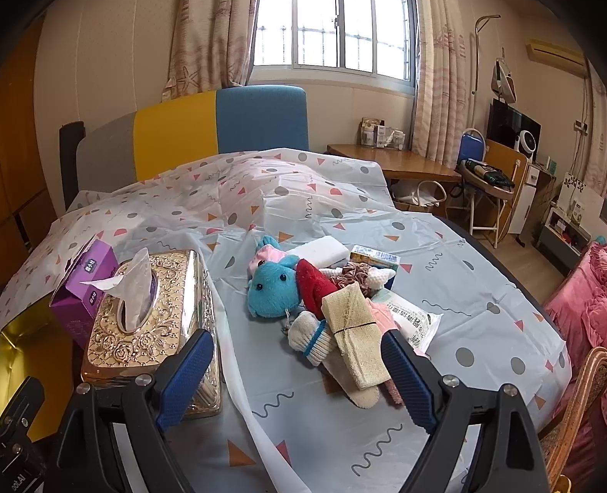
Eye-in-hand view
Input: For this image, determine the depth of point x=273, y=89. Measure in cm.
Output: 86.2
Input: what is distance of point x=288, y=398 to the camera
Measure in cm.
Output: 21.2
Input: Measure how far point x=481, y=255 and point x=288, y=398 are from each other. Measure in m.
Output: 0.501
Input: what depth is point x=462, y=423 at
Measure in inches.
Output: 1.7
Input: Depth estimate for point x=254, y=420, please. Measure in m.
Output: 0.164
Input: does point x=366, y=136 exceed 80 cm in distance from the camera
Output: Yes
